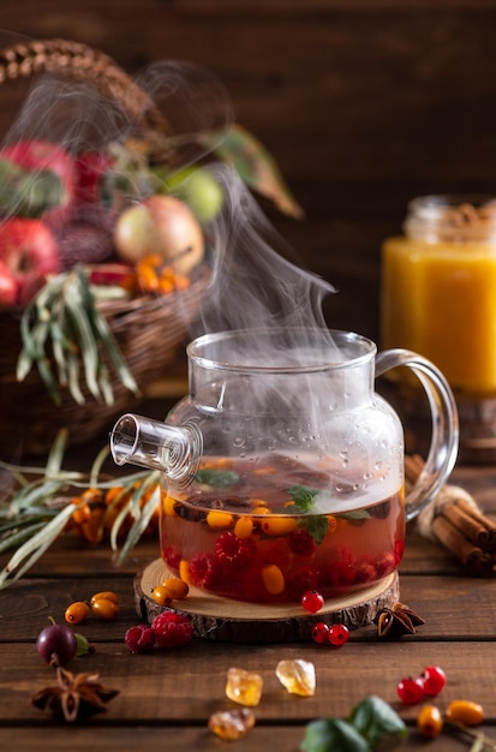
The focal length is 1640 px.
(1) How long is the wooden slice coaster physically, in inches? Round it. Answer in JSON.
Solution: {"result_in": 4}
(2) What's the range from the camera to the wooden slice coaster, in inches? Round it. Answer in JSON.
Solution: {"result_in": 28}
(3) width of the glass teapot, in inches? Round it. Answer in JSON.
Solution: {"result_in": 5}
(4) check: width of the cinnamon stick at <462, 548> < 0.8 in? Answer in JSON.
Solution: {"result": true}
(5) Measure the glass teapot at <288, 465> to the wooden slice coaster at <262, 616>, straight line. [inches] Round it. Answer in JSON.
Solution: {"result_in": 3}
